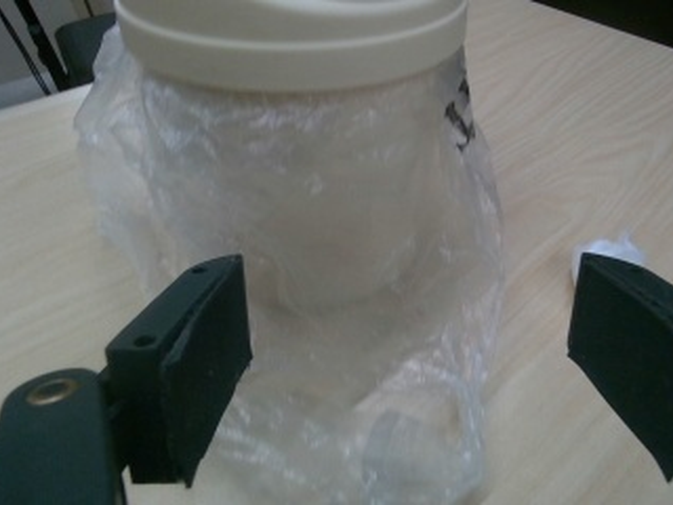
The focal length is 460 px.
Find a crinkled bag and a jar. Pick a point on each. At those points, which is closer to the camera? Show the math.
Crinkled bag: pixel (392, 402), depth ≈ 20.4 cm
Jar: pixel (320, 190), depth ≈ 17.3 cm
Compare the depths: 17.3 < 20.4
Closer: jar
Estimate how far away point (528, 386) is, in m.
0.212
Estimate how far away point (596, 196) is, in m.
0.305
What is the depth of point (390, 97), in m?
0.162
